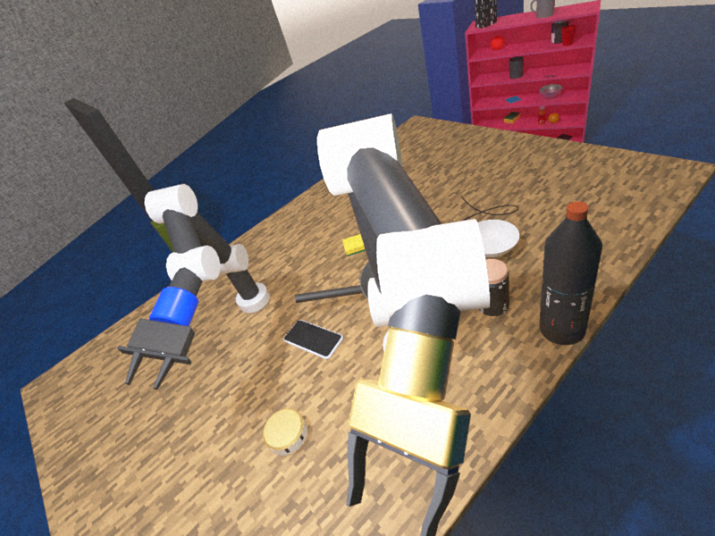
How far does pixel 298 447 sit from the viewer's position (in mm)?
795

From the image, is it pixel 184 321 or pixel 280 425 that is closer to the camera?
pixel 184 321

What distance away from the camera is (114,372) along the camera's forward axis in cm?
109.1

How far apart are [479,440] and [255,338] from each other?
59.7 centimetres

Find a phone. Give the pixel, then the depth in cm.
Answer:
(314,339), 98.7 cm

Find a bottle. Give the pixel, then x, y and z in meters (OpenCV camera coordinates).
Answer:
(569, 277), at (0.362, 0.016, 0.692)

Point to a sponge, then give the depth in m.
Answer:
(353,245), 1.187 m

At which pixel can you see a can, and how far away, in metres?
[285,431], 0.797 metres

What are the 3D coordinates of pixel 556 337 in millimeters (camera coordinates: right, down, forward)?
(398, 138, 811)

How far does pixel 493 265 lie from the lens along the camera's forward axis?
2.813 feet

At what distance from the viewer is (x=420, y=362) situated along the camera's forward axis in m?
0.405

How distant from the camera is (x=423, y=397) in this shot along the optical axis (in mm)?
401

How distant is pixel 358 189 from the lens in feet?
1.741

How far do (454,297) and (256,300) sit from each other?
0.789 m

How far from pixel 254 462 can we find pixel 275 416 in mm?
94

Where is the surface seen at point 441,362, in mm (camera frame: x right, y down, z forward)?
(85, 95, 410)

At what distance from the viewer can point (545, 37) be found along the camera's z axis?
2.307 meters

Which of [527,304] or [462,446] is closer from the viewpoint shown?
[462,446]

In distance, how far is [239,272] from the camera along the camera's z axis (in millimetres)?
1053

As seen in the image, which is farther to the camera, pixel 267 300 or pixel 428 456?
pixel 267 300

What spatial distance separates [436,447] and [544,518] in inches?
43.48
